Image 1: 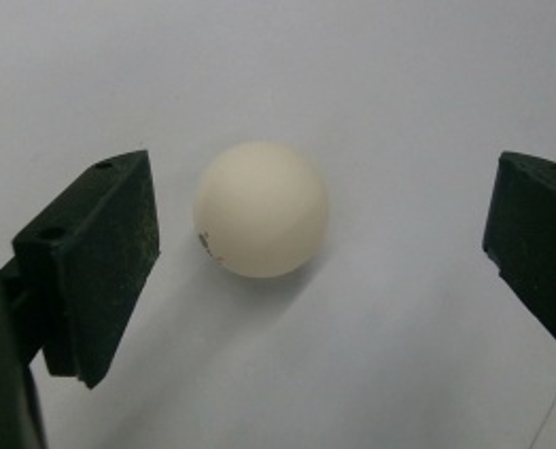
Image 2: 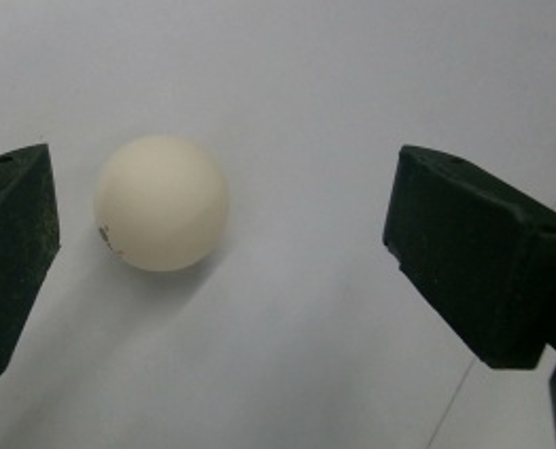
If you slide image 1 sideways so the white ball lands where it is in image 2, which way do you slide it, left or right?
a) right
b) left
b

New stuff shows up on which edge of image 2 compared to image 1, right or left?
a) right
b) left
a

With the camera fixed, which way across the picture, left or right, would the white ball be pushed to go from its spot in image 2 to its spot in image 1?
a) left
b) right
b

